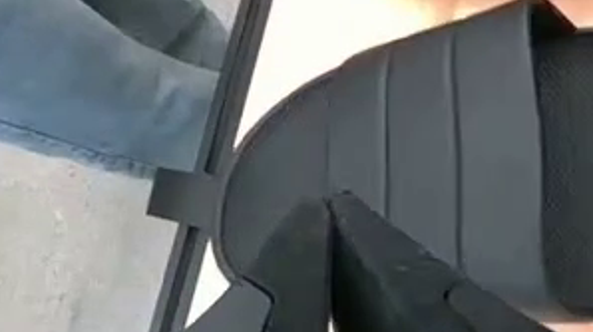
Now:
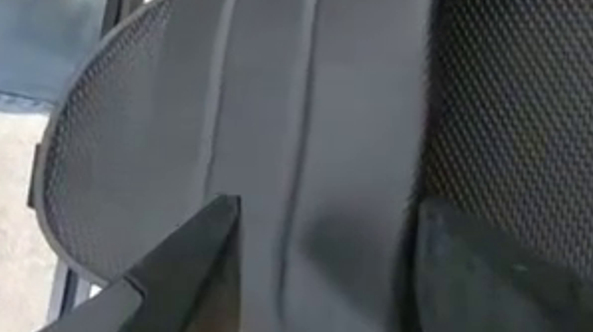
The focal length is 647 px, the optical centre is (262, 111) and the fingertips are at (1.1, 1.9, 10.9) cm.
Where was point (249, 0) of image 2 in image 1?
[398, 83]
